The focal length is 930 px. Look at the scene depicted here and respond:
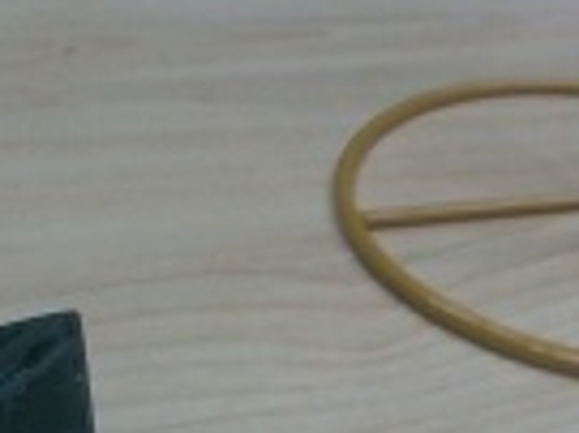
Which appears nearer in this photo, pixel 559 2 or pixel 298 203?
pixel 298 203

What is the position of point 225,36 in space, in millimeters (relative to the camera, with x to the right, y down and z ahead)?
(-22, -66, 364)

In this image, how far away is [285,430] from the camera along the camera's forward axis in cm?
18.6

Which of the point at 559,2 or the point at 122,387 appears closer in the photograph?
the point at 122,387

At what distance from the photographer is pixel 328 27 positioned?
37.6cm

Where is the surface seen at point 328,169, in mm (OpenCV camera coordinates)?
(12, -13, 278)

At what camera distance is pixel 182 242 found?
245 millimetres

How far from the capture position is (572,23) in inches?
15.33

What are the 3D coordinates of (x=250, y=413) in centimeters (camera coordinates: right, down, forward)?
(-0.8, 4.0, 19.1)

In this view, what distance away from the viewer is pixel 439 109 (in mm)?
315

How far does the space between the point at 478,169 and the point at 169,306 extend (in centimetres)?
10.7

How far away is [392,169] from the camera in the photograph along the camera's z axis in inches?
10.95

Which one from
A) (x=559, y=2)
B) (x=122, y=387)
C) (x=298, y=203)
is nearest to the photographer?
(x=122, y=387)

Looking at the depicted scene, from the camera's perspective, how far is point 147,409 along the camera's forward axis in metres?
0.193

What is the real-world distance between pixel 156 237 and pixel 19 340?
6.44 inches

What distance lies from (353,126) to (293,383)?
4.93 inches

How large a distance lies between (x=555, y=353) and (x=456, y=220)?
6.3 cm

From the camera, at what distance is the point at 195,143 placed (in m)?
0.291

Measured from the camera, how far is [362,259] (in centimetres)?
23.8

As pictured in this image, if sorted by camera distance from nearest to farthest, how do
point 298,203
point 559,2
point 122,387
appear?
point 122,387
point 298,203
point 559,2

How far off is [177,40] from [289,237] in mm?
138

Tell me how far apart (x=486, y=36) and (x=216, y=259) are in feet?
0.606
